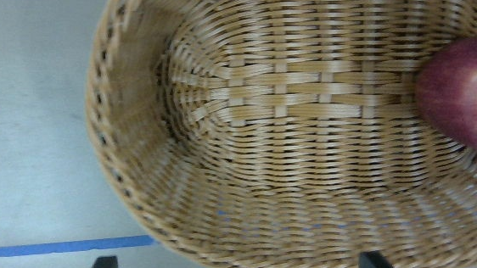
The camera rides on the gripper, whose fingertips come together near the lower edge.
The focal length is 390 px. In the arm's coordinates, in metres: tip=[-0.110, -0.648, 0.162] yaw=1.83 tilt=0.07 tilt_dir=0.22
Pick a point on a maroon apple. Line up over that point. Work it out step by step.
Maroon apple: pixel (446, 93)
Going straight down, the gripper lands at: (222, 158)
Gap right in the picture ≈ 0.153 m
Gap up in the picture ≈ 0.050 m
Picture right, in the arm's axes = (cos(yaw), sin(yaw)) = (cos(1.83), sin(1.83)) = (-0.256, 0.967)
Picture up, in the arm's axes = (-sin(yaw), cos(yaw)) = (-0.967, -0.256)
Move = gap right × picture right + gap up × picture up = 0.153 × (-0.256, 0.967) + 0.050 × (-0.967, -0.256) = (-0.088, 0.135) m
Target = tip + move = (-0.110, -0.648) + (-0.088, 0.135) = (-0.198, -0.513) m
Length of the move = √((-0.088)² + 0.135²) = 0.161 m
Already lined up (within 0.02 m)? 0.161 ≥ 0.02, so no
